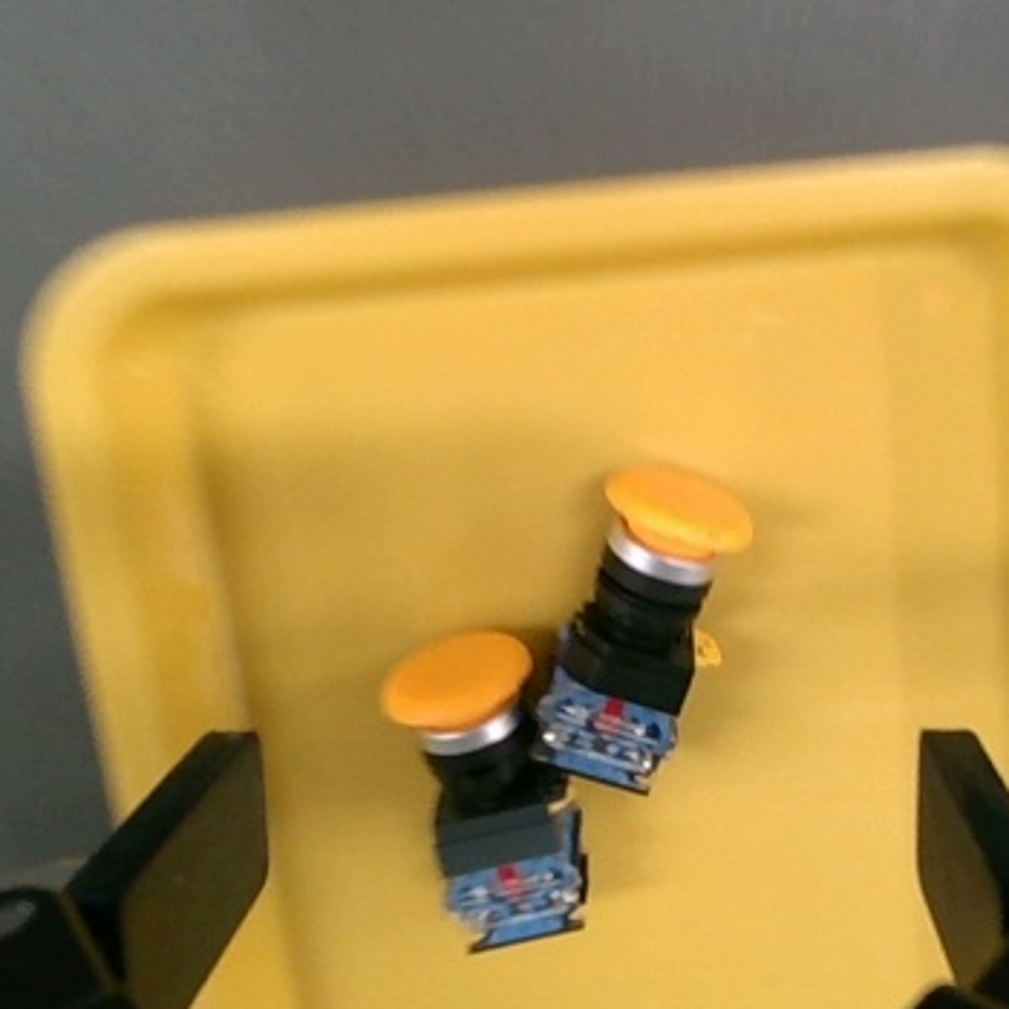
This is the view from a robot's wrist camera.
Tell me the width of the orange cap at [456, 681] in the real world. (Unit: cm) ~3.9 cm
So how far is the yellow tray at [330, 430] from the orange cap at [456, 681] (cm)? ~7.5 cm
